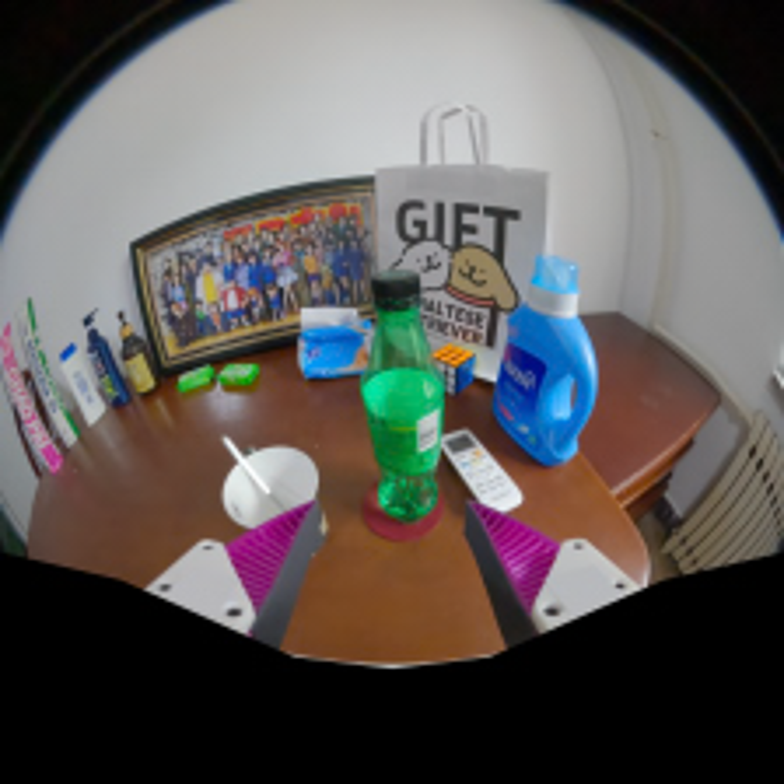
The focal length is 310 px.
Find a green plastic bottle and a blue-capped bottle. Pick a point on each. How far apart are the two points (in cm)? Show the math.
Green plastic bottle: pixel (400, 386), depth ~ 20.1 cm
Blue-capped bottle: pixel (547, 351), depth ~ 30.0 cm
Offset across the image ~ 16.7 cm
Depth offset = 30.0 - 20.1 = 9.9 cm
Total distance = sqrt(offset across the image**2 + depth offset**2) = sqrt(16.7**2 + 9.9**2) = 19.4 cm
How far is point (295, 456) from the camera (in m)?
0.279
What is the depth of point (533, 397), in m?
0.336
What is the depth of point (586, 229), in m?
0.740
